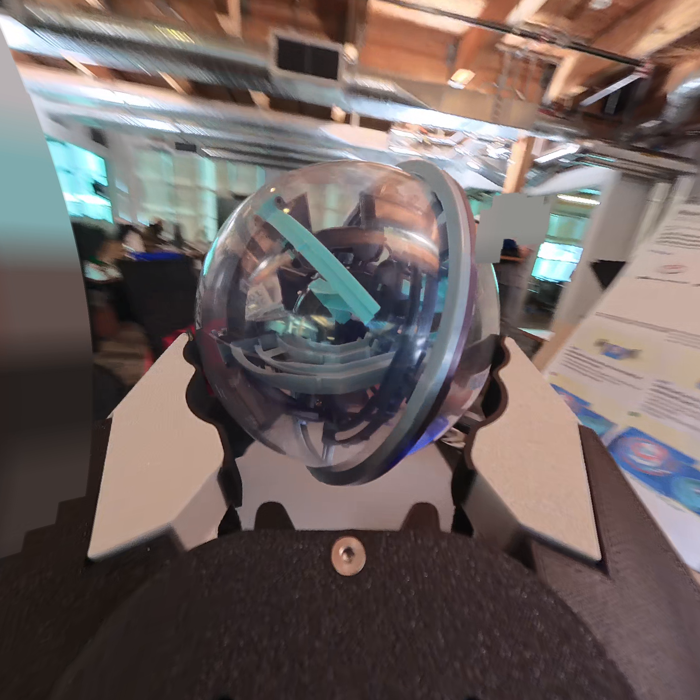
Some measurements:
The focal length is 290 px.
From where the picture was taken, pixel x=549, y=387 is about 9 cm away.
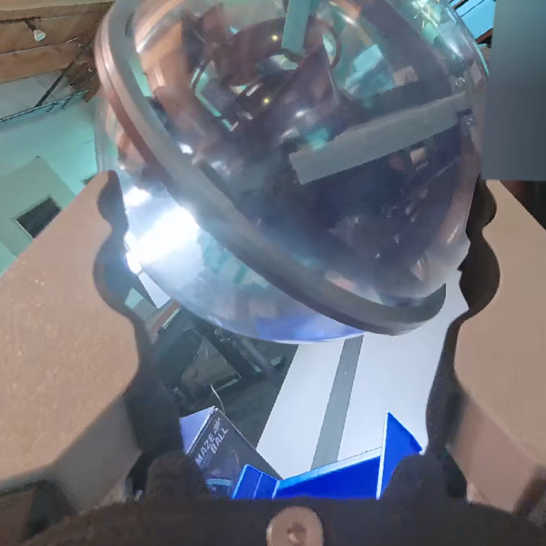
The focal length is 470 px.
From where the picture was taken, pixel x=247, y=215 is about 12 cm away.
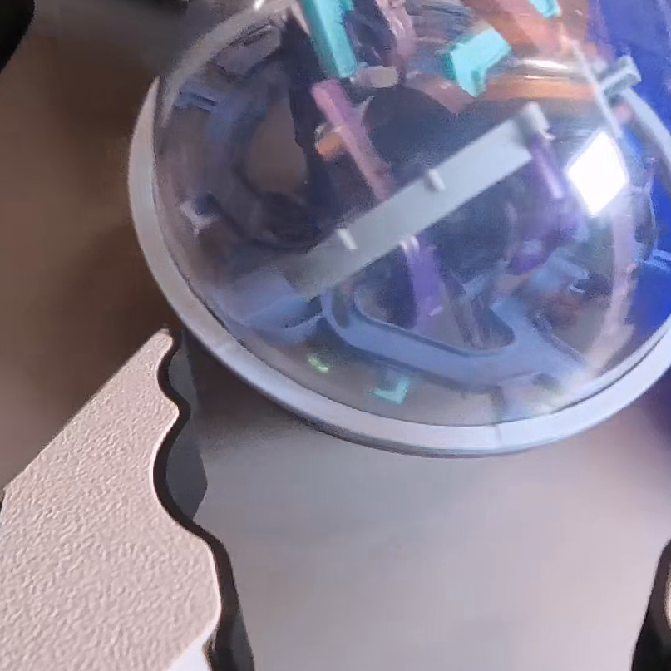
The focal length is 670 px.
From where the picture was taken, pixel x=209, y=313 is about 15 cm away.
